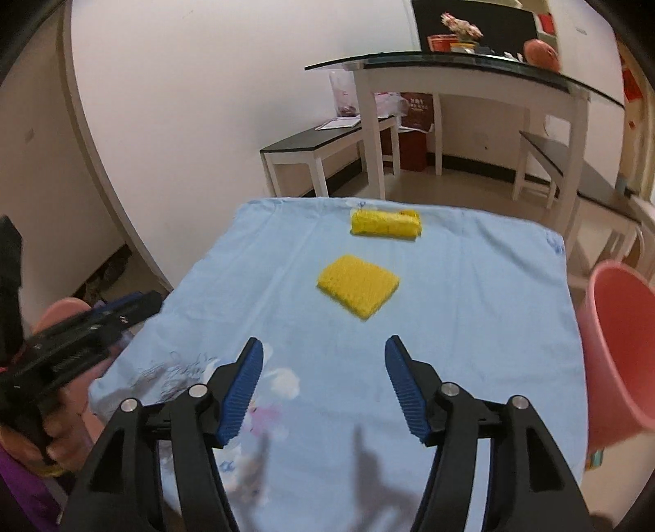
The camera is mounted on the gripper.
Guess how far the surface at (245, 165) is from the lens.
a) 1993 mm
b) 977 mm
Answer: b
Estimate the distance that separates the surface at (233, 318) and the surface at (232, 154).
a) 1549 mm
b) 2687 mm
c) 4659 mm
d) 893 mm
Answer: d
the depth at the surface at (232, 154)?
a) 4104 mm
b) 1924 mm
c) 902 mm
Answer: c
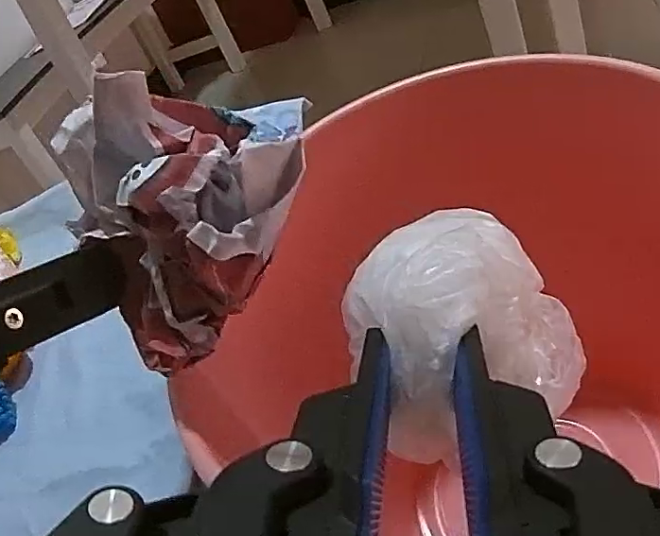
Guess how far the surface at (541, 42) is from the lens.
a) 2540 mm
b) 1201 mm
Answer: b
Estimate the distance that separates the surface at (530, 179) and the surface at (357, 476).
a) 213 mm
b) 1324 mm
c) 721 mm
d) 392 mm
Answer: a
the depth at the surface at (229, 205)?
a) 28 mm
b) 61 mm
c) 133 mm
Answer: c
